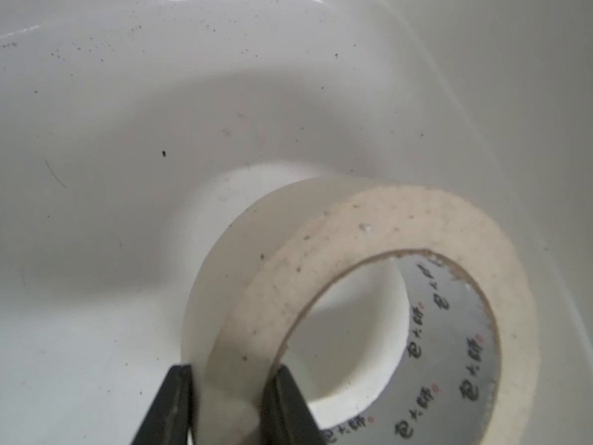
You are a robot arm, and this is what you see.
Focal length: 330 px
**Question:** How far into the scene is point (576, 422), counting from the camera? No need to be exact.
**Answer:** 0.17 metres

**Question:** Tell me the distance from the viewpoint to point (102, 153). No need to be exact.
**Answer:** 0.13 metres

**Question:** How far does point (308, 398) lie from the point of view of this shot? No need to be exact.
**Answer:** 0.17 metres

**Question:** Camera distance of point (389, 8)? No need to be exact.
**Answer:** 0.15 metres

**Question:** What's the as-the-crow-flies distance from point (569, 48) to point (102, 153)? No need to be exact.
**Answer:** 0.17 metres

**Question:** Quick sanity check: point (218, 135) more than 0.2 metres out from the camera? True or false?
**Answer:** false

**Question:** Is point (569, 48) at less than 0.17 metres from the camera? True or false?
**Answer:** true

